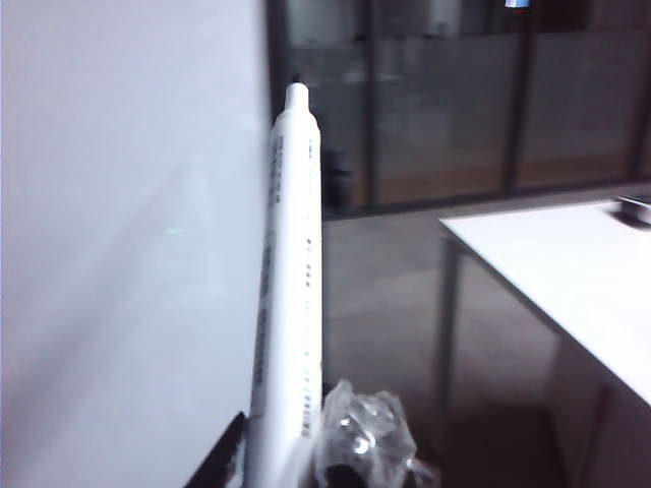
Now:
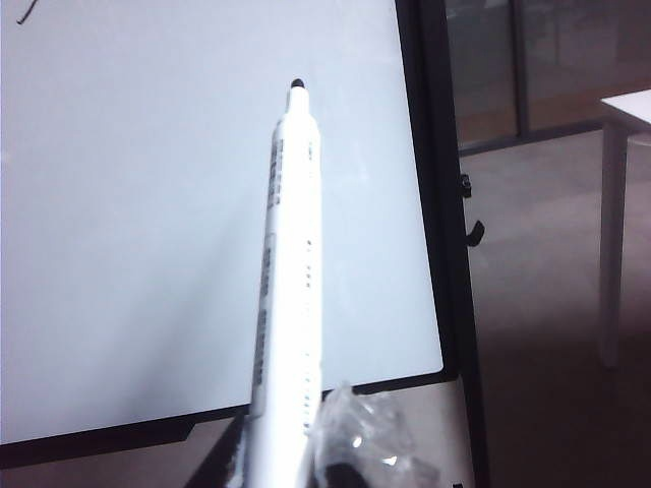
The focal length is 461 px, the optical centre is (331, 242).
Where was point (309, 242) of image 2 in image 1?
moved
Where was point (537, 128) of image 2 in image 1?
[385, 202]
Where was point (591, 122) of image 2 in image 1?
[429, 202]
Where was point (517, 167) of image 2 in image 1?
[366, 237]
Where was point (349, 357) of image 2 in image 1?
out of view
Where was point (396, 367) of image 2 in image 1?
out of view
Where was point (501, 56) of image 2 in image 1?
[358, 134]
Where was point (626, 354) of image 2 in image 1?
[452, 439]
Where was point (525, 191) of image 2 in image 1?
[372, 263]
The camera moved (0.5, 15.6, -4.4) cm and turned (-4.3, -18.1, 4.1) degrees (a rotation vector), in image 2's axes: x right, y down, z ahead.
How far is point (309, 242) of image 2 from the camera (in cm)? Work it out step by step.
Match in image 1: it moved, so can't triangulate
Depth by eye ~ 12.0 cm
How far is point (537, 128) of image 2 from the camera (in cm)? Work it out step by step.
Match in image 1: (385, 202)
Lens distortion: small
Corrected for the turn = (385, 202) rotated by (4.3, 18.1, -4.1) degrees = (540, 151)
Disparity in y = 151 - 128 = 23 px
Pixels from centre = 151 - 242 = -91 px
Depth = (focal length * move down - pixels from centre * move ahead) / disparity = (461 * 15.6 - (-91) * (-4.4)) / 23 = (7191.6 - 400.4) / 23 = 6791.2 / 23 = 295.3 cm
